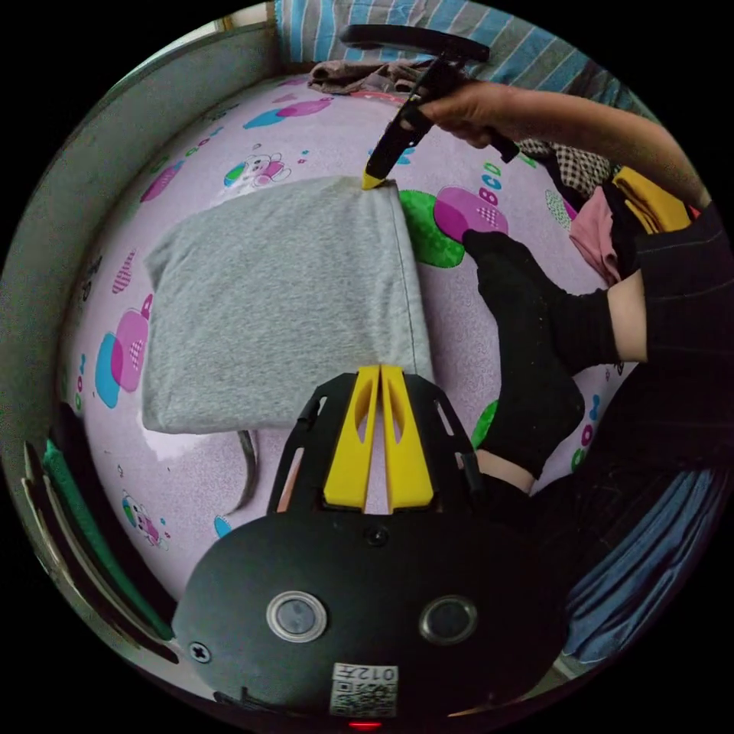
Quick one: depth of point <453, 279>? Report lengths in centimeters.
Roughly 25.9 centimeters.
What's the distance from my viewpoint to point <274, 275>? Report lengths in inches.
Looks like 7.3 inches.
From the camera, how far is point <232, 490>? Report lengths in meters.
About 0.234 meters from the camera.
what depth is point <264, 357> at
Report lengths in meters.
Roughly 0.172 meters from the viewpoint.
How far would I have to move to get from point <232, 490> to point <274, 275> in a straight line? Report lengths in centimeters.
About 27.6 centimeters apart.
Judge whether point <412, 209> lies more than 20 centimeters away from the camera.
Yes.
